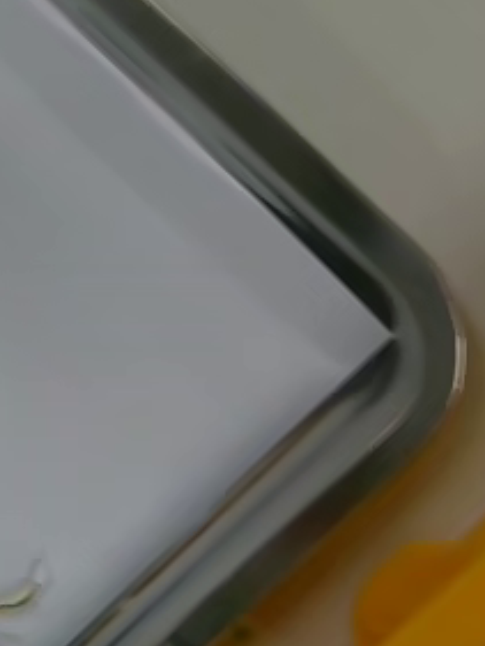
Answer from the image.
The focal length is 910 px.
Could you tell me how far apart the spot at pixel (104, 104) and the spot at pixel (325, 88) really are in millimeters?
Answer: 67
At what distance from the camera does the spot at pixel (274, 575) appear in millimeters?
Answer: 263
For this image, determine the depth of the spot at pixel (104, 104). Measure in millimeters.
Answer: 273
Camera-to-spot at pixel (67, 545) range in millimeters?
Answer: 296
